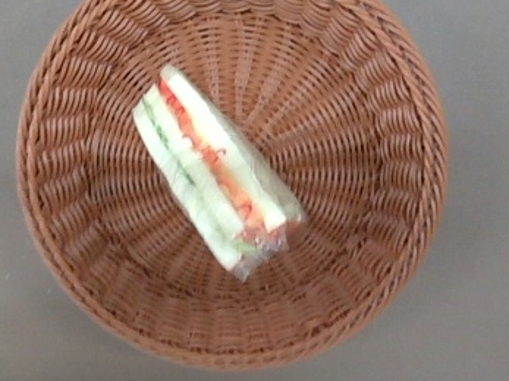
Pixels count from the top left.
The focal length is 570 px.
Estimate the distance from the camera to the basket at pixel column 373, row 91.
399 millimeters.
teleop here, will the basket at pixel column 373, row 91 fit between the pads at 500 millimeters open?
Yes.
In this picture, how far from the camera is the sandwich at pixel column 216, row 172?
341 millimeters.
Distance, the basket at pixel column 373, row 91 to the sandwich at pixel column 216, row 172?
138 millimeters.
